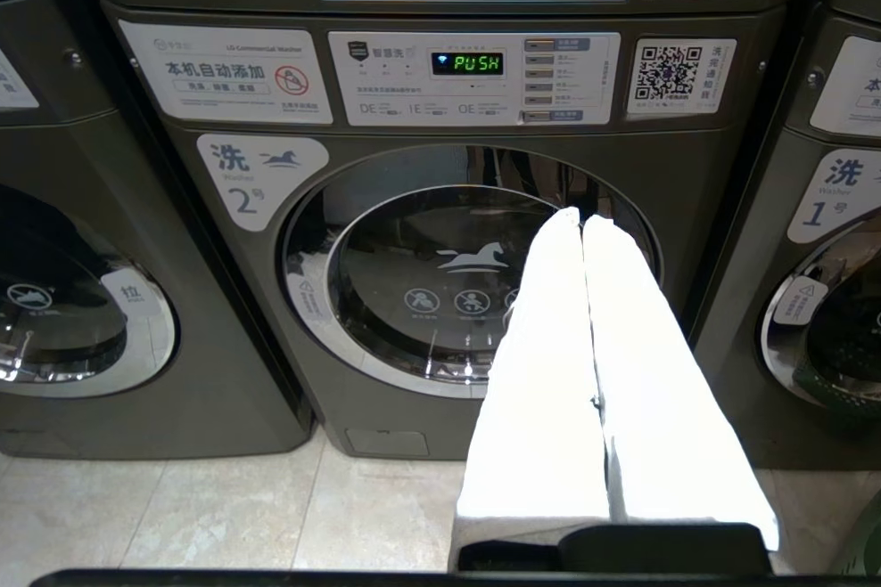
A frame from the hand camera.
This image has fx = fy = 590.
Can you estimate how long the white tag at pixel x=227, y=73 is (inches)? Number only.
7.1

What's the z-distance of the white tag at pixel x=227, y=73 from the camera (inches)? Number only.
22.7

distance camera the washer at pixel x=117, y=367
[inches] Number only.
37.7

